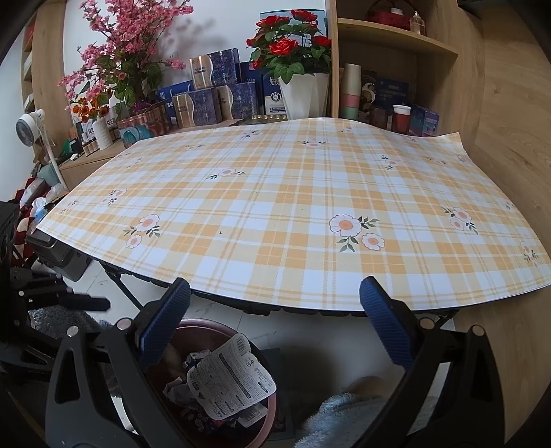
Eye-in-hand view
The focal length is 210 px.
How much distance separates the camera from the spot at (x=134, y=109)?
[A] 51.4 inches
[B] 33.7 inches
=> [B]
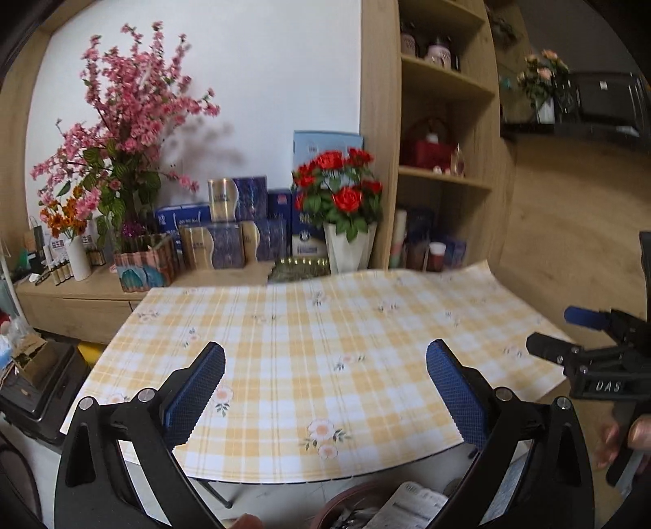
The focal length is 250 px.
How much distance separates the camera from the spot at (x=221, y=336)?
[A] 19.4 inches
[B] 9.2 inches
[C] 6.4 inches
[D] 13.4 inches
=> [A]
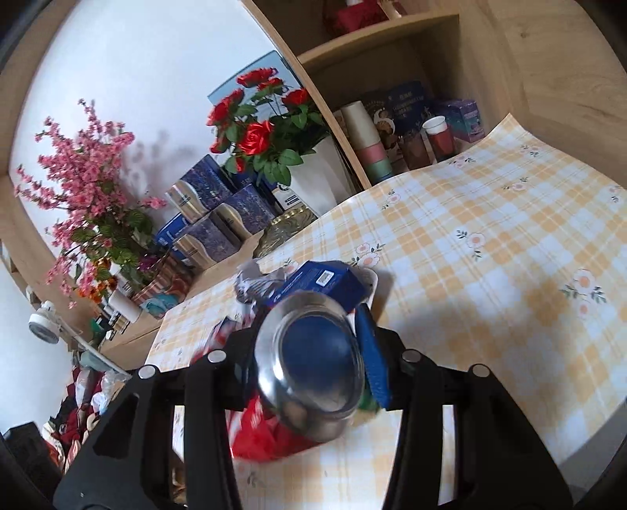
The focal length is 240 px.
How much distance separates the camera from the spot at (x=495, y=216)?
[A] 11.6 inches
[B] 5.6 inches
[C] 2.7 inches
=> [A]
